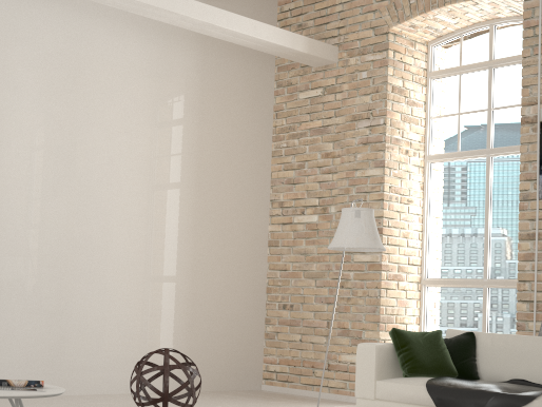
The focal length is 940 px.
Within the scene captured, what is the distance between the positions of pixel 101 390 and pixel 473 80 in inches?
188

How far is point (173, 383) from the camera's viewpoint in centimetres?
938

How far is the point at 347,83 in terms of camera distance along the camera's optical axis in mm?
9933

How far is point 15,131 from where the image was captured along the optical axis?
821 cm

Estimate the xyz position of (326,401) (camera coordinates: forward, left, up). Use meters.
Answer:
(9.38, -0.54, -1.96)

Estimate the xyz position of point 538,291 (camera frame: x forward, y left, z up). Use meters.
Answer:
(8.22, -2.24, -0.75)

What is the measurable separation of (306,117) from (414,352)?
13.5 feet

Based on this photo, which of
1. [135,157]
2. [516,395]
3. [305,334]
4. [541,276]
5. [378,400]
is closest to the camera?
[516,395]

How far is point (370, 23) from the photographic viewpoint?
981cm

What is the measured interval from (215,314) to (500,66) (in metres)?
3.76

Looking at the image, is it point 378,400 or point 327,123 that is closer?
point 378,400

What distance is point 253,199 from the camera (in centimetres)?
1033

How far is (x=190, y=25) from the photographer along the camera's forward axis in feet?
29.0

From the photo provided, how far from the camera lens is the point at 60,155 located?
336 inches

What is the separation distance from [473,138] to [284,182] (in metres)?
2.05

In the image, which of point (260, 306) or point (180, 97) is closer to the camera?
point (180, 97)

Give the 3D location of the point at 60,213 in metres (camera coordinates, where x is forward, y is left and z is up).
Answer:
(8.51, 1.93, -0.09)

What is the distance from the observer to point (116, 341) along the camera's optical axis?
889 cm

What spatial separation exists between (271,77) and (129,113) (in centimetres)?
210

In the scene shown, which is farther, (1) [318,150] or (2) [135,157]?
(1) [318,150]

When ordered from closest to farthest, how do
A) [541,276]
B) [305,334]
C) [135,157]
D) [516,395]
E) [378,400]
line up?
[516,395], [378,400], [541,276], [135,157], [305,334]

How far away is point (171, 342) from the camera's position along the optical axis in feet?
30.8

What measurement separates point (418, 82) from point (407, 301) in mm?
2245
